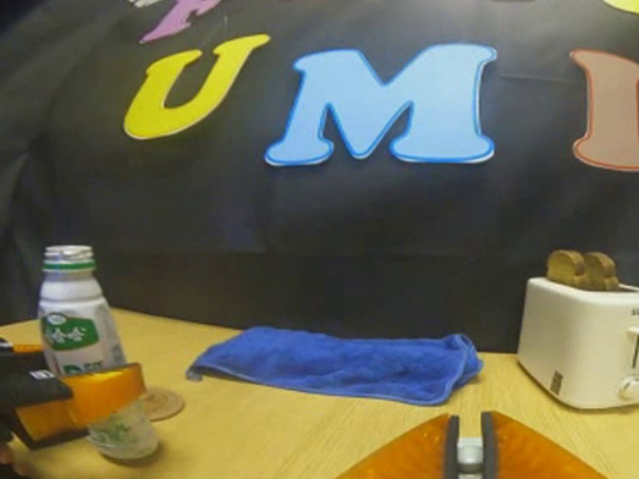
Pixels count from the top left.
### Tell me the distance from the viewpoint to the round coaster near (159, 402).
31.8 centimetres

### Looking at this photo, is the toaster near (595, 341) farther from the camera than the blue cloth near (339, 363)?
nope

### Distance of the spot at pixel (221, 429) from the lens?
27.8 centimetres

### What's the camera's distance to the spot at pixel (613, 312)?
25.6 centimetres

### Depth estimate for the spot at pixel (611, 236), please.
41.9 centimetres

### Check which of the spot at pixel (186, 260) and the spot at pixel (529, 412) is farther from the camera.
the spot at pixel (186, 260)

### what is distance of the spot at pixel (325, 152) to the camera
56.0 centimetres

